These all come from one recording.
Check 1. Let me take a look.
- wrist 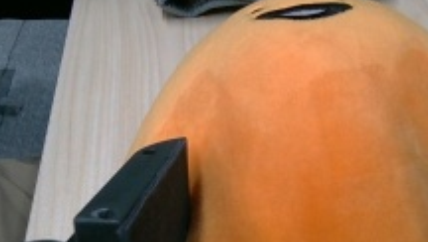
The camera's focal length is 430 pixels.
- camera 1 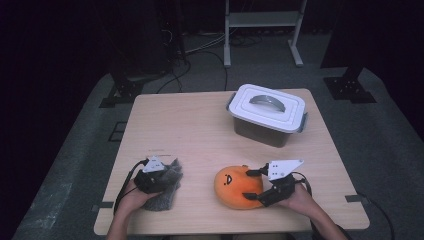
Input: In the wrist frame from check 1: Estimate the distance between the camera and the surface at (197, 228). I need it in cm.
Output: Roughly 9.5 centimetres.
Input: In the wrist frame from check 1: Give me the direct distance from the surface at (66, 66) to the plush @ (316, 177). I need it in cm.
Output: I get 23.8 centimetres.
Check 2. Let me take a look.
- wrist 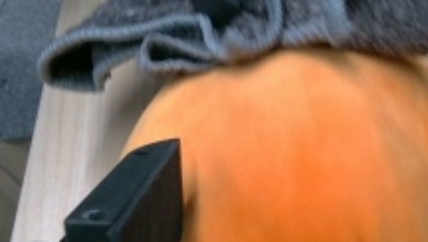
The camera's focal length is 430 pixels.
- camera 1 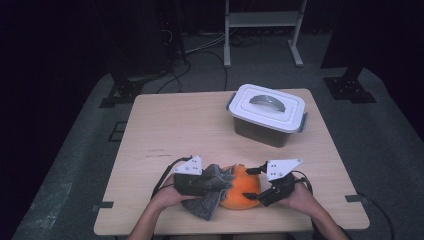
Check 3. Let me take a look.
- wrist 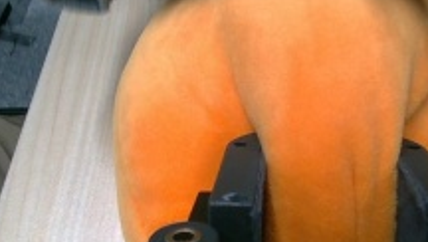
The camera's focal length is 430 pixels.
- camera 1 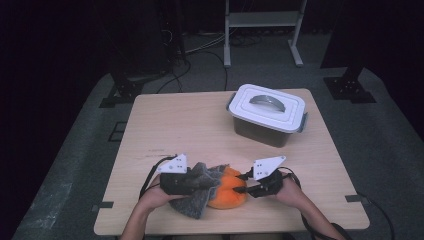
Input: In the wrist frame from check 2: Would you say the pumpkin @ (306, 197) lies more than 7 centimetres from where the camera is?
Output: Yep
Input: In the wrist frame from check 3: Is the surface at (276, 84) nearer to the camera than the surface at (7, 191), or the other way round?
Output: Closer: the surface at (276, 84)
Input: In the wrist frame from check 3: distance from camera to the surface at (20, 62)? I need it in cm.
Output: The depth is 125.7 centimetres.
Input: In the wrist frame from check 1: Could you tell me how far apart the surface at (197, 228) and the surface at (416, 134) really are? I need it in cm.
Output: Roughly 5.3 centimetres in a straight line.
